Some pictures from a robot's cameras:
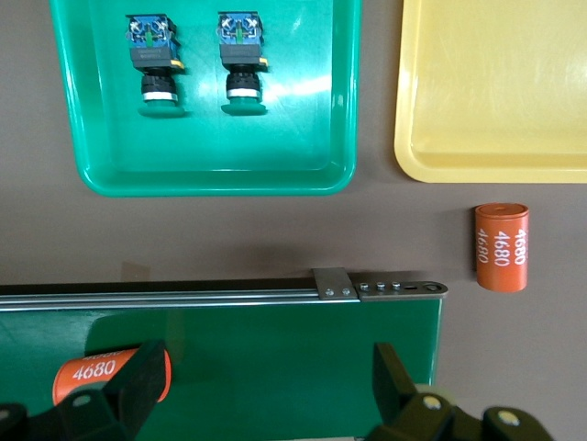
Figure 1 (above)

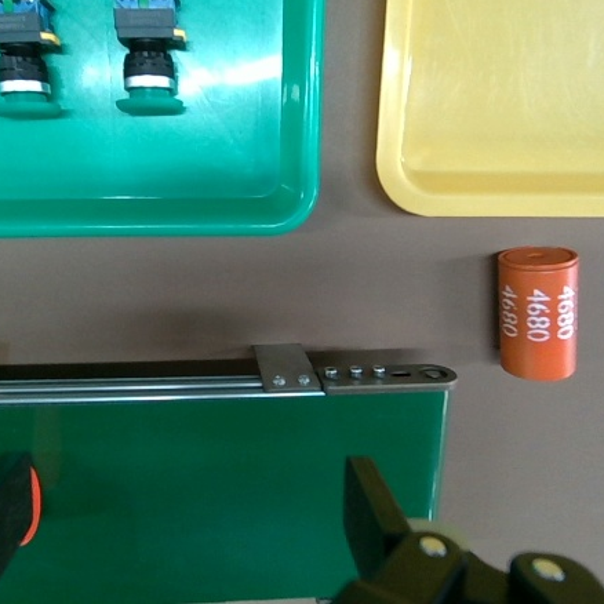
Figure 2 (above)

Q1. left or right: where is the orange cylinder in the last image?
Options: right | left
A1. right

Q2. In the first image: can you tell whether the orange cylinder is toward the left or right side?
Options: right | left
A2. right

